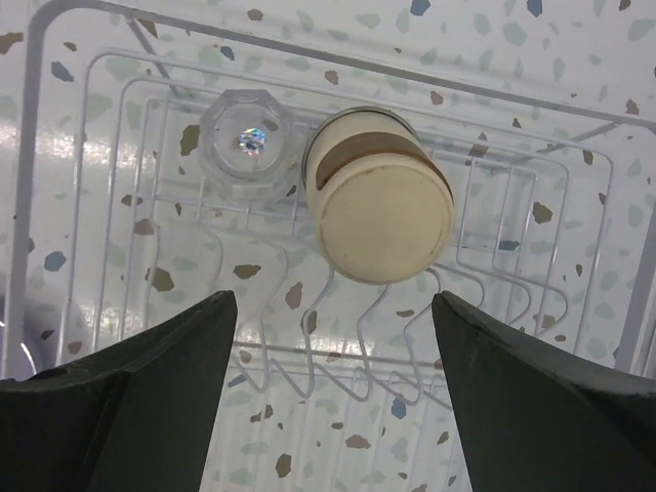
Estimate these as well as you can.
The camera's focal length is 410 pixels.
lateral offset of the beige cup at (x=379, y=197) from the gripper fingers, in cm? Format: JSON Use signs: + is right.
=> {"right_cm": 2.1}
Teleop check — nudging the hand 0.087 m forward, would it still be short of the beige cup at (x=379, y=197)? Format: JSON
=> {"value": false}
